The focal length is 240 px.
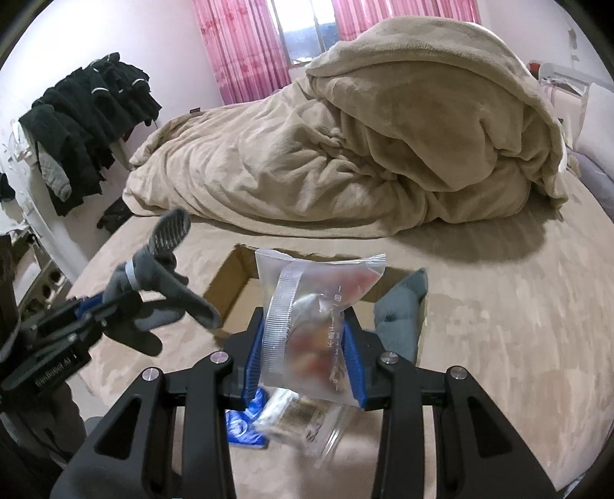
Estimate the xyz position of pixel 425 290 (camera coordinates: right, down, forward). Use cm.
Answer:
(12.6, 4.0, 21.9)

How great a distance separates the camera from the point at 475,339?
22.3 cm

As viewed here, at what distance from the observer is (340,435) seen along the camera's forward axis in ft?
0.62

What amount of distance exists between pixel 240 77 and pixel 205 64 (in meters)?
0.52

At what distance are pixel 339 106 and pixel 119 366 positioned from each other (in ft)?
1.87

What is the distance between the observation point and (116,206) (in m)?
1.35

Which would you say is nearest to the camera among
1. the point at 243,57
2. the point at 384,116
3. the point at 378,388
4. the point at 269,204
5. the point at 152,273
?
the point at 378,388

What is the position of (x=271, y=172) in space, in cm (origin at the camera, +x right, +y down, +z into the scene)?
(-5.2, -12.9, 36.9)

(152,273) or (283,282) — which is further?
(152,273)

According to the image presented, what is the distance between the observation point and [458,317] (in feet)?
0.83

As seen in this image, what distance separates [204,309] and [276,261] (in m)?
0.09

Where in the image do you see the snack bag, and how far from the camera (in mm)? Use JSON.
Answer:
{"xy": [315, 326], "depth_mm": 96}

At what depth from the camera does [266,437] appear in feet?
0.63

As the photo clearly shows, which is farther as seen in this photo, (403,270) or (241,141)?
(241,141)

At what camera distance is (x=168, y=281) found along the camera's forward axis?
151mm

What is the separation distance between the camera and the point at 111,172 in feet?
4.31

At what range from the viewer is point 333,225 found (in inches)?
16.23

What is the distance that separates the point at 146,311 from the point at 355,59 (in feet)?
1.13

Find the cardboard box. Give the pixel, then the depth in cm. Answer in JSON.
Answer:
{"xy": [230, 276], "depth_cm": 32.2}
